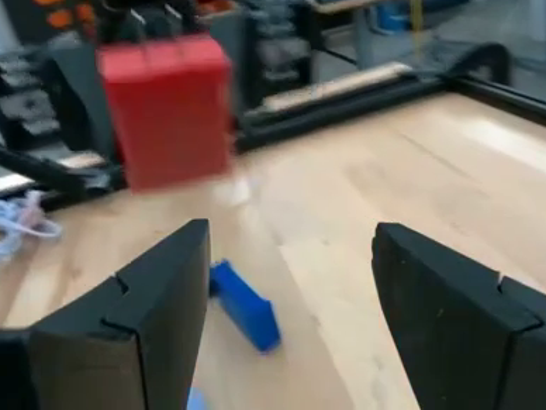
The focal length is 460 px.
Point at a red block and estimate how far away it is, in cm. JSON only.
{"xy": [166, 76], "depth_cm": 16.4}
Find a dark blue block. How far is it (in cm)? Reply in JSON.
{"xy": [248, 309], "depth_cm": 28.2}
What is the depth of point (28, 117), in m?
0.246
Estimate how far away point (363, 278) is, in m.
0.324
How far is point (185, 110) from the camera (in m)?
0.172
